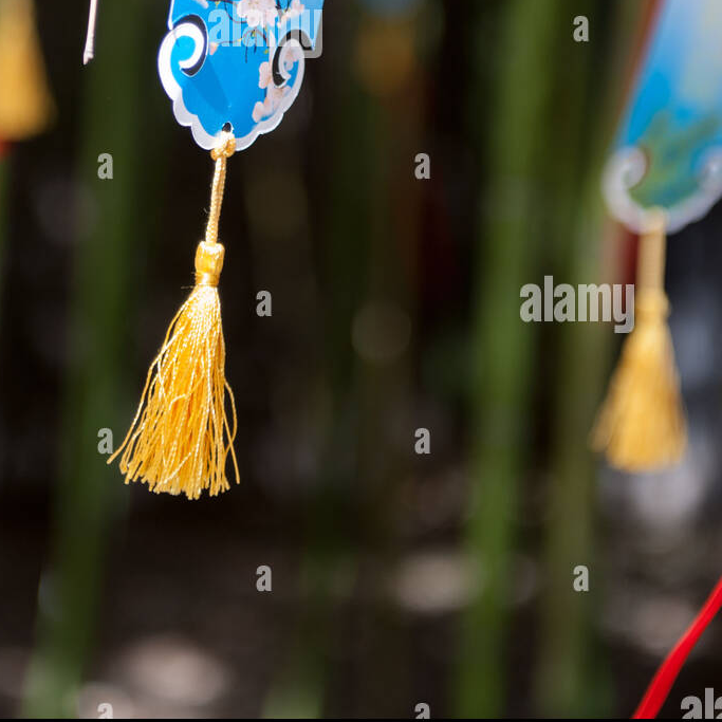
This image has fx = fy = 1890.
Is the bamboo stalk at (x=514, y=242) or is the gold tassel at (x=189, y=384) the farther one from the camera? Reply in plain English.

In this photo, of the bamboo stalk at (x=514, y=242) and the gold tassel at (x=189, y=384), the more distant one is the bamboo stalk.

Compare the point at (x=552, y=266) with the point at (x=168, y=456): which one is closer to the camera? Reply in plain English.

Checking the point at (x=552, y=266) against the point at (x=168, y=456), the one with less depth is the point at (x=168, y=456).

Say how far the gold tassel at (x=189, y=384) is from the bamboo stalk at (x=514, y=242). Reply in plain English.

As the crow flies, the gold tassel at (x=189, y=384) to the bamboo stalk at (x=514, y=242) is 245 mm.

